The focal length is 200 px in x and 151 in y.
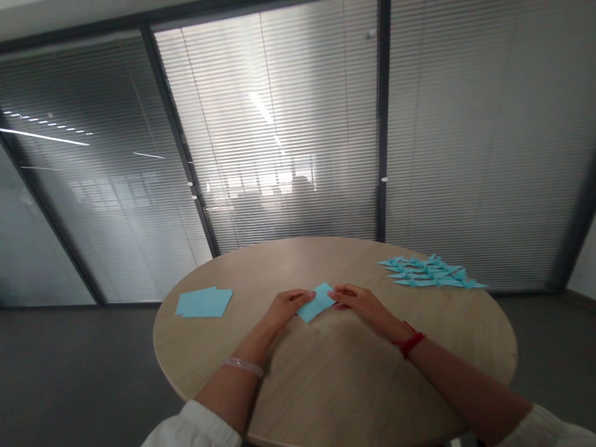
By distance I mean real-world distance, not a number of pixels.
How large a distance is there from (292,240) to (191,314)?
64.5cm

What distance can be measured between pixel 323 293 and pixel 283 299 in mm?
86

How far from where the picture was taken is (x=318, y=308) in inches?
16.05

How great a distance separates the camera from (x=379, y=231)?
4.243 feet

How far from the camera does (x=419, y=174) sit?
1224mm

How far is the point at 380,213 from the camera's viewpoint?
4.015 ft

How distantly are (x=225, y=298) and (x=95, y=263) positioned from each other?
6.153 feet

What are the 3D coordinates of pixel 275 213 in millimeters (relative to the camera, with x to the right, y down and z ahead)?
(-275, -160, 2383)

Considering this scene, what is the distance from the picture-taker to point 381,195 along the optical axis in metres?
1.202

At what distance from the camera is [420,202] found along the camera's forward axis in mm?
1262

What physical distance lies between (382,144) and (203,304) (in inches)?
48.52

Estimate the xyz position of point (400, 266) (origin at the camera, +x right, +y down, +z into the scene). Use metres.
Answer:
(0.310, 0.175, 0.636)

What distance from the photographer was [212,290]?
56.3 cm

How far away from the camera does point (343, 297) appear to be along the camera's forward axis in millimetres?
393

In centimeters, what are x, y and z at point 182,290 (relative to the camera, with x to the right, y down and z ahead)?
(-35.5, 27.3, 57.3)

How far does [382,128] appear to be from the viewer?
3.455ft
